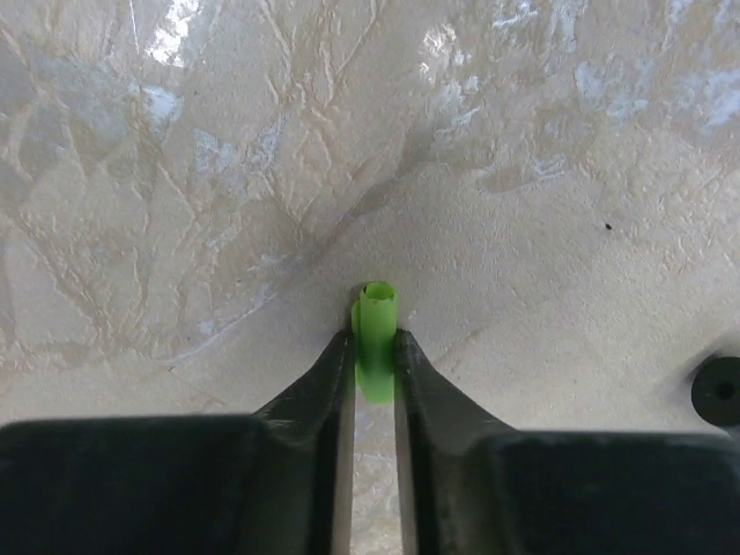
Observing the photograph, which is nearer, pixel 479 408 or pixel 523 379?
pixel 479 408

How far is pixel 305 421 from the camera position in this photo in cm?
7.4

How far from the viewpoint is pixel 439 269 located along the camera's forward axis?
0.14 m

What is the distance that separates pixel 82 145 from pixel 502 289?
12.3 cm

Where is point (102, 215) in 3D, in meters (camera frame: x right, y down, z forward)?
(-0.076, -0.019, 0.124)

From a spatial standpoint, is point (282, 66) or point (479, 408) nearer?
point (479, 408)

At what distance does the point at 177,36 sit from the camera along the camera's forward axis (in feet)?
0.34

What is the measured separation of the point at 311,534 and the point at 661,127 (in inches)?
5.00

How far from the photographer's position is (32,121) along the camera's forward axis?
0.363ft

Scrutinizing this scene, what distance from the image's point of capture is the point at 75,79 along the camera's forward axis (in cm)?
10.6

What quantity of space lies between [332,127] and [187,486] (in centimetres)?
10.0

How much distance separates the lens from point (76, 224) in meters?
0.12

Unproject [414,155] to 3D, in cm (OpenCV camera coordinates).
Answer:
(0.9, -3.4, 12.0)

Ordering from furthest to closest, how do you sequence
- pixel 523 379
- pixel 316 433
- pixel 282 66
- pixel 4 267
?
pixel 523 379 > pixel 4 267 > pixel 282 66 > pixel 316 433

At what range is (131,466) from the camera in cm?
3.1

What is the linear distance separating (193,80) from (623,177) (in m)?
0.12

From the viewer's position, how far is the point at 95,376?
6.05 inches

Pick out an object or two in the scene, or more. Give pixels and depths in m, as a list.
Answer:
- small green cap (376, 330): 0.136 m
